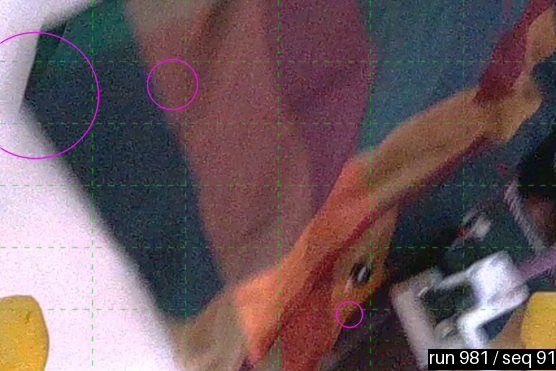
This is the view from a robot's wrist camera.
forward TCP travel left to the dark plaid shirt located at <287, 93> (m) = 0.120
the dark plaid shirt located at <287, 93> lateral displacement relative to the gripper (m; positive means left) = -0.003
